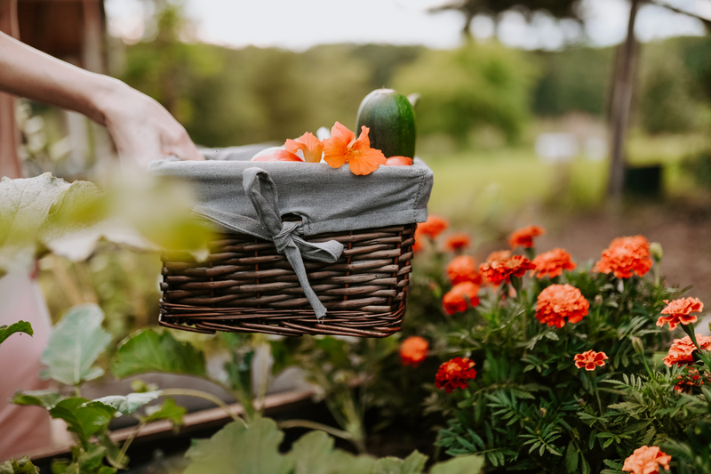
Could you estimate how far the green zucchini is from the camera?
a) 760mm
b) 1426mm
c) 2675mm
a
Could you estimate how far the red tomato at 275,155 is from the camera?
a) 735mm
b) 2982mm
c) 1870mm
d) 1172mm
a
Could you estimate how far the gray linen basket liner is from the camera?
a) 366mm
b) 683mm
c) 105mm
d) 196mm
b
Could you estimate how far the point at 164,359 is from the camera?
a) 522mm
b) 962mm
b
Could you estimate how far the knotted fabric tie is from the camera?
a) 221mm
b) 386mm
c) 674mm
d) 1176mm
c
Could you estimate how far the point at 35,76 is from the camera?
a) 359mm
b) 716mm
b
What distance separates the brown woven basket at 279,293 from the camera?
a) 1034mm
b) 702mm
b
